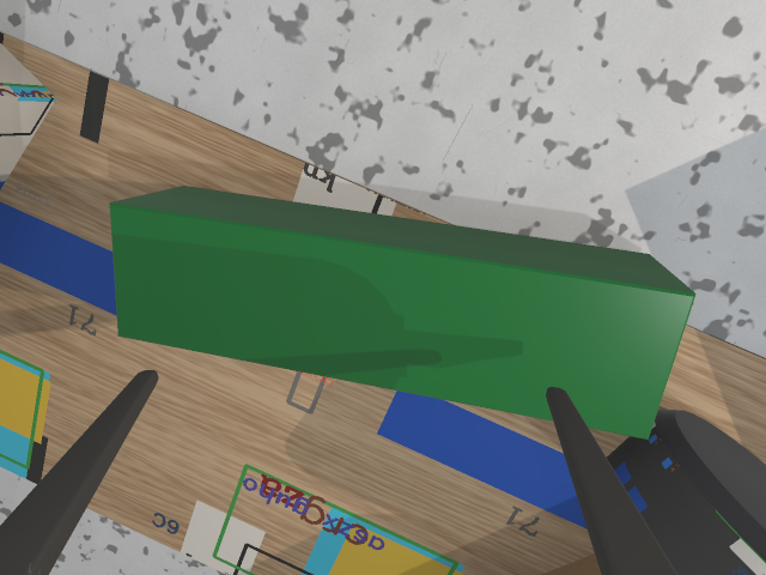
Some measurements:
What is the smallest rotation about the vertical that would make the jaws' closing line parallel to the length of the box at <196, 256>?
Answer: 4 deg
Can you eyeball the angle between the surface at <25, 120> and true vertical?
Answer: 0 deg
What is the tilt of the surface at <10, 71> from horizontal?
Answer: 90 deg
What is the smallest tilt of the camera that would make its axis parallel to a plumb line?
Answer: 21 deg
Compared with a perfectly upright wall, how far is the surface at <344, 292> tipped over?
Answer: 90 deg
